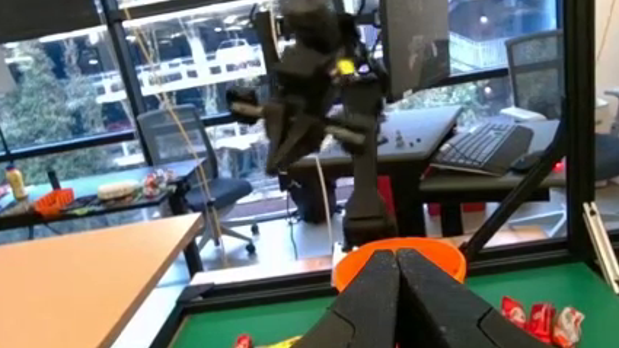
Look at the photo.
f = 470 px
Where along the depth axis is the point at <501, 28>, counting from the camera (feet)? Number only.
10.8

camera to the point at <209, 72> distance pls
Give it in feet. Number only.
11.1

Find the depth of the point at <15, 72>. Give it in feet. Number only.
11.0

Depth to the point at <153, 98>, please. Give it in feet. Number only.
11.2

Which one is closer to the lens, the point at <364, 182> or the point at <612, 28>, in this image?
point at <364, 182>

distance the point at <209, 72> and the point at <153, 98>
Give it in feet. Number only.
1.4

